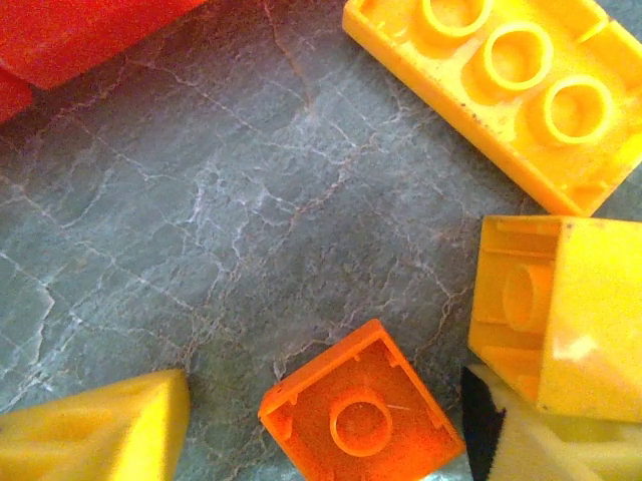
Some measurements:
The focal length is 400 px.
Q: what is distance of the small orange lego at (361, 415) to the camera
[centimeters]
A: Its depth is about 8.7 centimeters.
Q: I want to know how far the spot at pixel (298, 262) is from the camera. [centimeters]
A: I'd estimate 9.3 centimeters.
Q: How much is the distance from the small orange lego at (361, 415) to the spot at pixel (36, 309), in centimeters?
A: Straight line: 8.1 centimeters.
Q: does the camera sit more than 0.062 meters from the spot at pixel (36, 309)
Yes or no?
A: yes
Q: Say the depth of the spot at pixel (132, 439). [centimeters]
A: Somewhere near 6.6 centimeters.
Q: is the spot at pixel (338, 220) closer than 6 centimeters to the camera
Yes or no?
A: no
